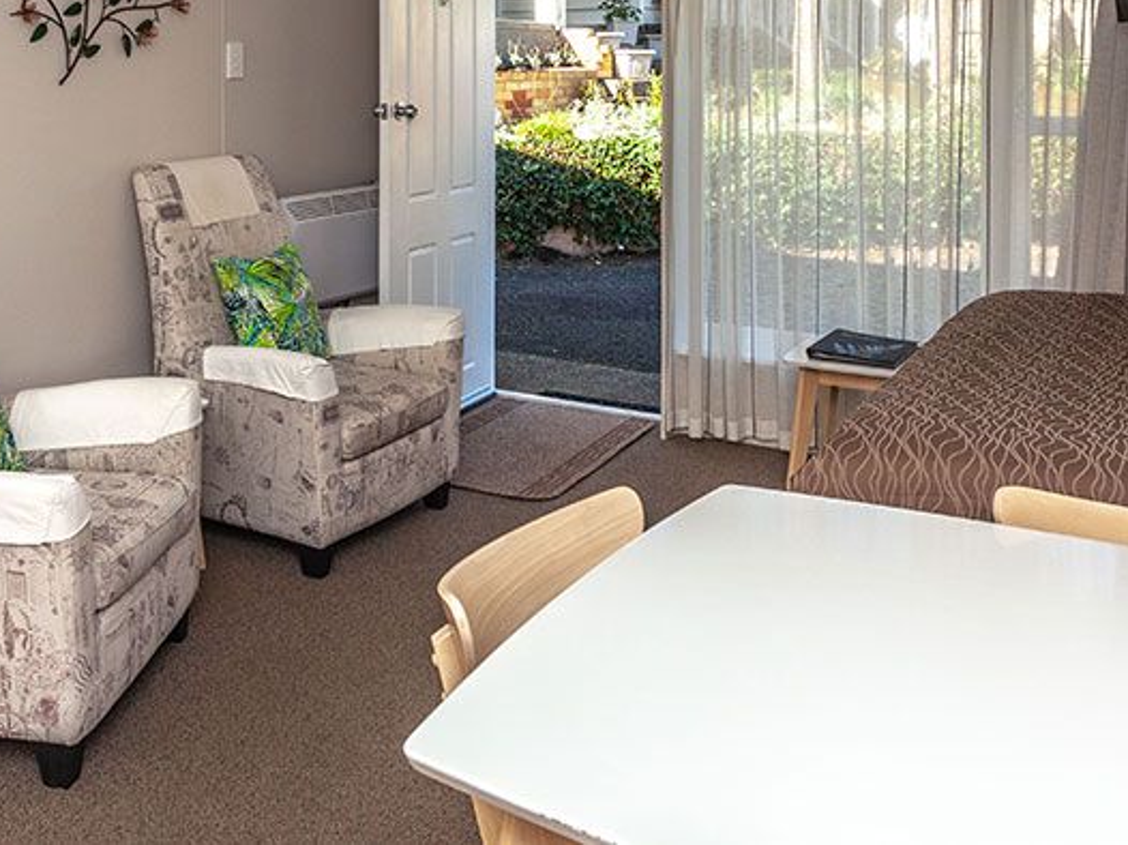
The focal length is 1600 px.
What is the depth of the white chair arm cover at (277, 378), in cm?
417.2
